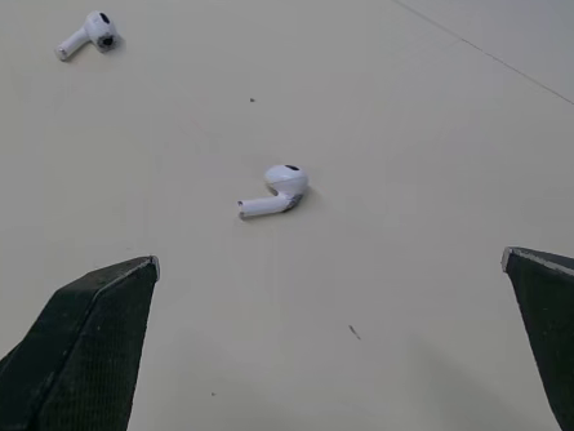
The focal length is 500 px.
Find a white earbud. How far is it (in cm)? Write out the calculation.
Pixel: (287, 181)
Endpoints: (257, 215), (298, 169)
Apparent span = √((298 - 257)² + (215 - 169)²) = 62 px
True span ≈ 2.4 cm
Distance = focal length · true span / apparent span = 500 · 2.4 / 62 = 19.4 cm
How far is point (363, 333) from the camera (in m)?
0.157
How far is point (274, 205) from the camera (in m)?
0.189
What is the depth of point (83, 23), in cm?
24.3
